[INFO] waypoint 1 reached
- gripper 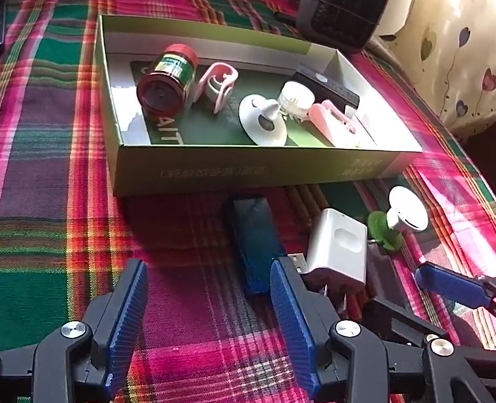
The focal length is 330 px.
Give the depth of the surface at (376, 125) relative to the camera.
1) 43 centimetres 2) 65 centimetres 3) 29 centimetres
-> 3
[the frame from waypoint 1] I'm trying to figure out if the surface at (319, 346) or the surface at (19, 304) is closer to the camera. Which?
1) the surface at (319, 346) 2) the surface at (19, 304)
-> 1
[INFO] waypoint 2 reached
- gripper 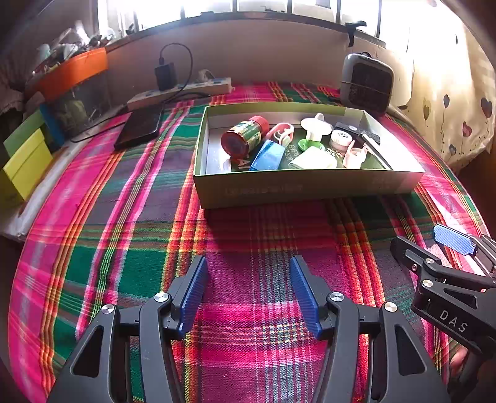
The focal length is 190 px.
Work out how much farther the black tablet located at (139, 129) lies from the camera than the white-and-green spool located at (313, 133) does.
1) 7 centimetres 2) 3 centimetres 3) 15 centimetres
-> 1
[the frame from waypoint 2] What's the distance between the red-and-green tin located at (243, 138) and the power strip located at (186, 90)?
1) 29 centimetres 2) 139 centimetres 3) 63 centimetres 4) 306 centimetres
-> 1
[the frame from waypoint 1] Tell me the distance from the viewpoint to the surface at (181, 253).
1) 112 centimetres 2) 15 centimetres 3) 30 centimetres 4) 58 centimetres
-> 2
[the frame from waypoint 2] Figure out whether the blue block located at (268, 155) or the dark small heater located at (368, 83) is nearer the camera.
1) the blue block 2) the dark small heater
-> 1
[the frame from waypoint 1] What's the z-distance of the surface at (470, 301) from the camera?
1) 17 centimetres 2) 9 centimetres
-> 1
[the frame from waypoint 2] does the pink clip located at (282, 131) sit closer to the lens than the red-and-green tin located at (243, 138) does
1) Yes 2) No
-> 2
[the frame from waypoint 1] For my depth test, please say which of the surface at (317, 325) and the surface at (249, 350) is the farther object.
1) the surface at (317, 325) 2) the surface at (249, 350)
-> 2
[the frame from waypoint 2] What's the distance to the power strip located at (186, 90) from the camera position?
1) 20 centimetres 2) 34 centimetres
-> 2
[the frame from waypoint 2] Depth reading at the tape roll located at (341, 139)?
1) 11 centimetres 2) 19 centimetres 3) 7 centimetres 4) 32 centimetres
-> 2
